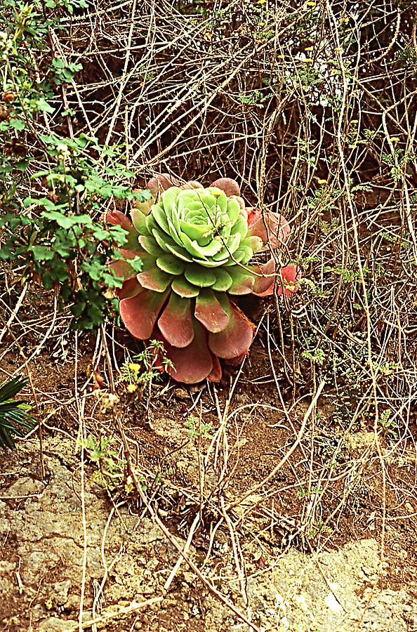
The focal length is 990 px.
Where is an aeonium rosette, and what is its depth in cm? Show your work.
Location: (197, 272)
Endpoints: (190, 382), (201, 185)
Size in pixels = √((201 − 190)² + (382 − 185)²) = 197 px
True size ≈ 30.9 cm
Distance = focal length × true size / size in pixels = 990 × 30.9 / 197 = 155.3 cm
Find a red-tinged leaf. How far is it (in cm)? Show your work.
Location: (191, 359)
Endpoints: (183, 381), (202, 326)
Size in pixels = √((202 − 183)² + (381 − 326)²) = 58 px
True size ≈ 9.0 cm
Distance = focal length × true size / size in pixels = 990 × 9.0 / 58 = 153.6 cm
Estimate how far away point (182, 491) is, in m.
1.395
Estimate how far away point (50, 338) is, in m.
1.616
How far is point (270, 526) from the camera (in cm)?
139.3
